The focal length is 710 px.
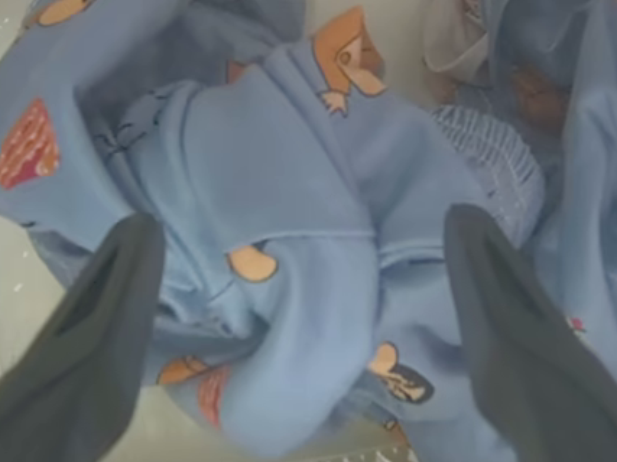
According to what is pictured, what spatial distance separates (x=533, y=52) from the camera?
0.608ft

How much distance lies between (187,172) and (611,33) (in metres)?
0.101

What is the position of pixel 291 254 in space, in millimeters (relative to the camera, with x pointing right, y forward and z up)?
(-3, 129, -4)

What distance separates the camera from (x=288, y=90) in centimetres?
13.8

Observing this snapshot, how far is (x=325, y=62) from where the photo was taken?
0.142 m

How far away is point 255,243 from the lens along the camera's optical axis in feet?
0.429

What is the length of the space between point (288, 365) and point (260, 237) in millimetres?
28

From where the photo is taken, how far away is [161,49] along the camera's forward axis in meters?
0.164

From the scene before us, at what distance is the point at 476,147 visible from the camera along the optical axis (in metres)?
0.150

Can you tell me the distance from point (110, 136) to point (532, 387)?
9.9cm

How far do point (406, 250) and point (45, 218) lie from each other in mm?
74

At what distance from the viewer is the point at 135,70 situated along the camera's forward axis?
157mm

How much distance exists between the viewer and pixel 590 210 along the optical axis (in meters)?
0.154

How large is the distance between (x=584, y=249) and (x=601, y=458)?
0.306ft

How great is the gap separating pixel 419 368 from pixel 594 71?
0.078 m

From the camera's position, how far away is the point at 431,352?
0.163 m

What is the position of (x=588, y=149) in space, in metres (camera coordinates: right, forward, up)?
(0.061, 0.156, 0.018)

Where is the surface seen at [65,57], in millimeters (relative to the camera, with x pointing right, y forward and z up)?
(-53, 153, 38)
